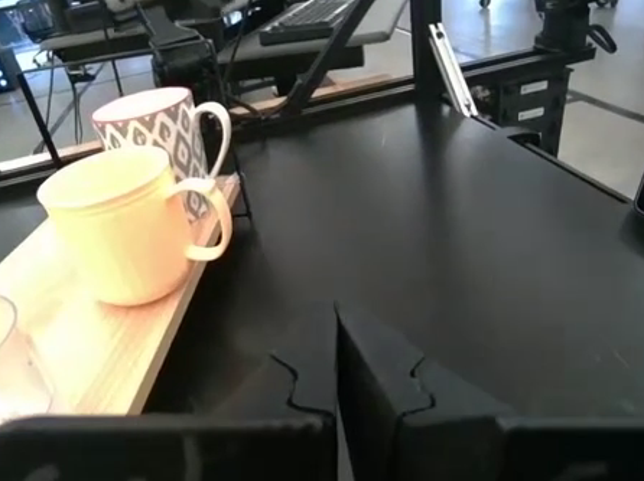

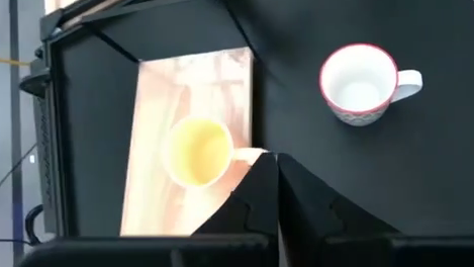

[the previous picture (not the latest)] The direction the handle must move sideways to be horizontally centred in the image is right.
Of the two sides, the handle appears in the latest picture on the right.
